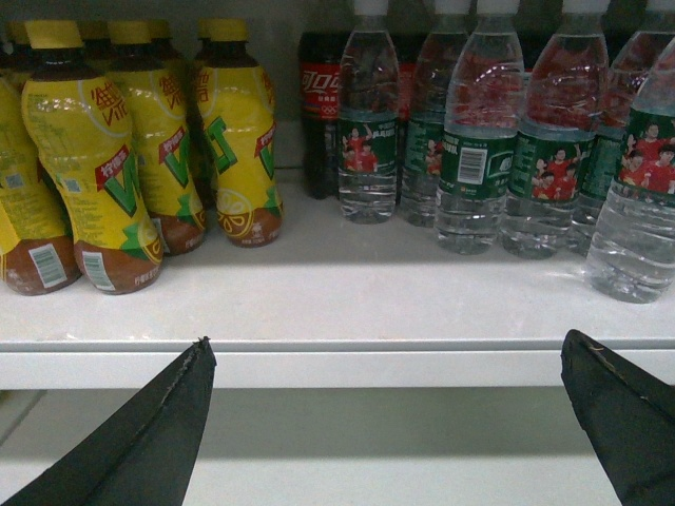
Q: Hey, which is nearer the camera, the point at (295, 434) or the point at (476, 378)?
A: The point at (476, 378).
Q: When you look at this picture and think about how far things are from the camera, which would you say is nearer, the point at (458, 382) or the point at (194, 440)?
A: The point at (194, 440).
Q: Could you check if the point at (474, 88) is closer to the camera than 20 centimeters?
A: Nope.
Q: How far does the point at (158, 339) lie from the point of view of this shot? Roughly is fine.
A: About 31 centimeters.
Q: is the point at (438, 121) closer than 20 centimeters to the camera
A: Nope.
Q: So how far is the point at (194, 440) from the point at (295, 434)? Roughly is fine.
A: About 47 centimeters.
